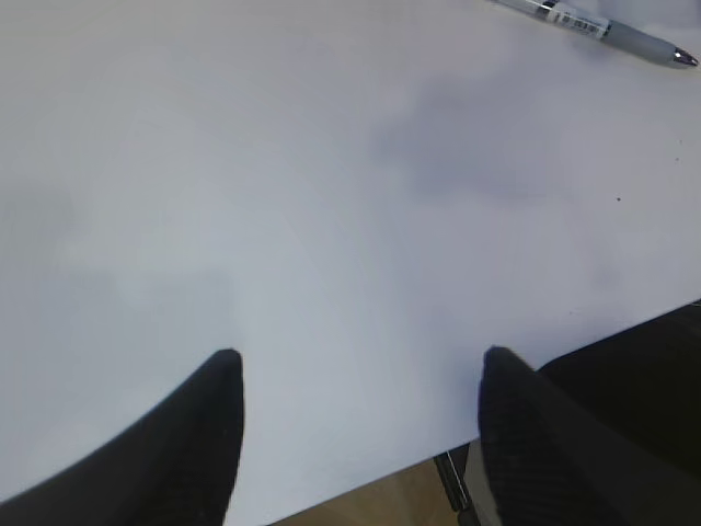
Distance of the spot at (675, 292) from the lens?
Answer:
12.1 inches
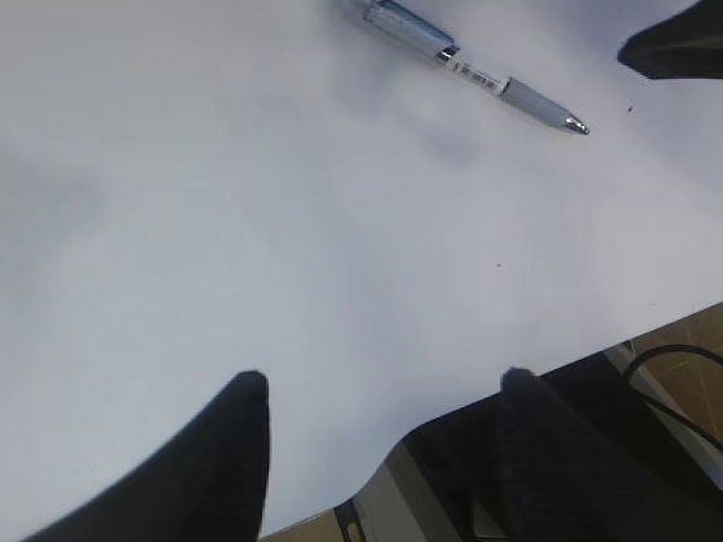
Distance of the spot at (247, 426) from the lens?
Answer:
4.0 inches
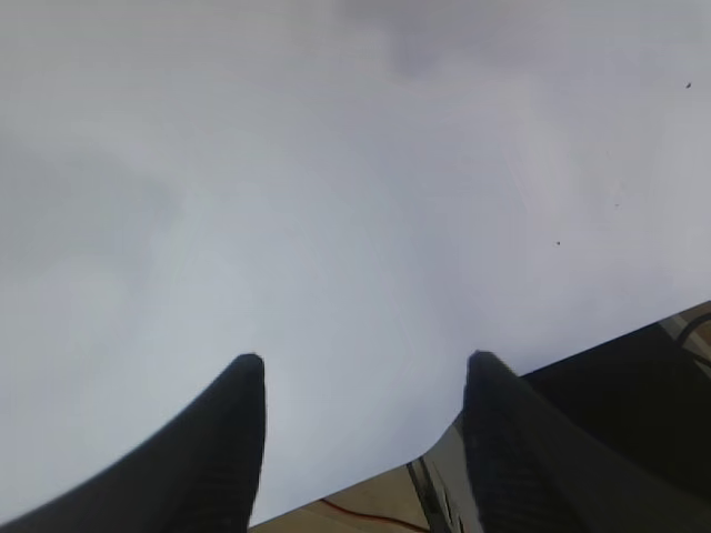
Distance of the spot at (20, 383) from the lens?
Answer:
12.7 inches
